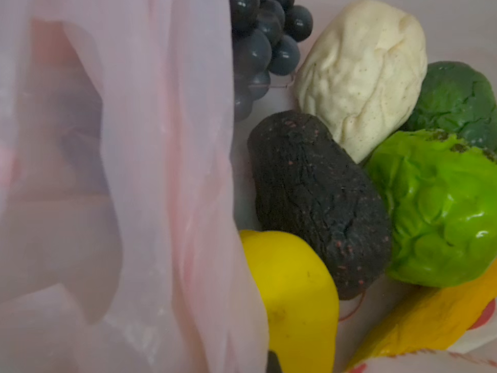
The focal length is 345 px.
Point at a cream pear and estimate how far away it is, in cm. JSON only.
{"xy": [360, 73], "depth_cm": 16.6}
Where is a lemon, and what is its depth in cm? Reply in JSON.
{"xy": [291, 297], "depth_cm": 10.7}
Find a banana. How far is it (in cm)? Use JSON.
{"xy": [445, 302], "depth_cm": 17.4}
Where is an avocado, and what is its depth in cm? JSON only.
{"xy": [321, 202], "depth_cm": 14.1}
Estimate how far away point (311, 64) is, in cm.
18.1
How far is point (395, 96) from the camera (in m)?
0.170
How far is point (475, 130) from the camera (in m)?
0.174
